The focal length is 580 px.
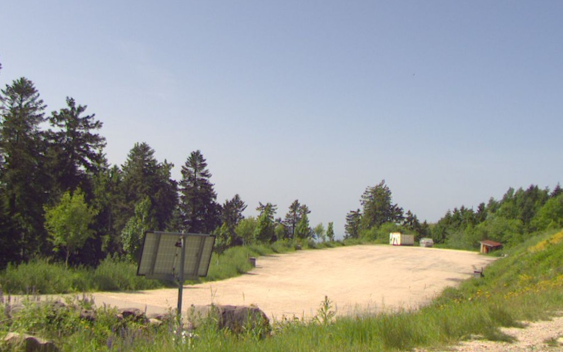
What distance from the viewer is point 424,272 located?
65.2 meters

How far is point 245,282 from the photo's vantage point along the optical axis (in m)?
44.3

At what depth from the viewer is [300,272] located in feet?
184

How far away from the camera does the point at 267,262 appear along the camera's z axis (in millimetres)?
64155

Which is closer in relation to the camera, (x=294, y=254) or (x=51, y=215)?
(x=51, y=215)

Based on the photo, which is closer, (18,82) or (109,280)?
(109,280)

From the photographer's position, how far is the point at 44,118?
63.3m

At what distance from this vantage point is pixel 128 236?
36.6 meters

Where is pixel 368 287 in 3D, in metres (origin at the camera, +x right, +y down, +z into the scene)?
(6.84, 8.69, 48.03)

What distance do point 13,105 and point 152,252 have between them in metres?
58.6

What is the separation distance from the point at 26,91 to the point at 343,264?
133 feet

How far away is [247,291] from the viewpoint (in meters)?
37.6

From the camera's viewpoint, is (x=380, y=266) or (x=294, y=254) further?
(x=294, y=254)

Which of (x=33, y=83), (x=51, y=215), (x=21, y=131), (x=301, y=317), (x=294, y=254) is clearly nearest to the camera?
(x=301, y=317)

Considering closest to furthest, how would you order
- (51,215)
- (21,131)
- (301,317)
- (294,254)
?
(301,317) → (51,215) → (21,131) → (294,254)

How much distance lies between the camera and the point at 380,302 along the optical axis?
3982 cm

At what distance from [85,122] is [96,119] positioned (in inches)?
75.1

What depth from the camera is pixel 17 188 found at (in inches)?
2359

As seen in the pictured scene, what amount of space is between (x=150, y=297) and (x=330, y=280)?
25098mm

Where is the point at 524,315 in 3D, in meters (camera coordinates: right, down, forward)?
(3.47, 1.96, 8.92)

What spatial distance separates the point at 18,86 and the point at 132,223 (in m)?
34.3

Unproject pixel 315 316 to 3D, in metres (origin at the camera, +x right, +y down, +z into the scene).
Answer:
(1.56, 6.52, 28.16)

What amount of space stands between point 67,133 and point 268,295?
39.6 metres
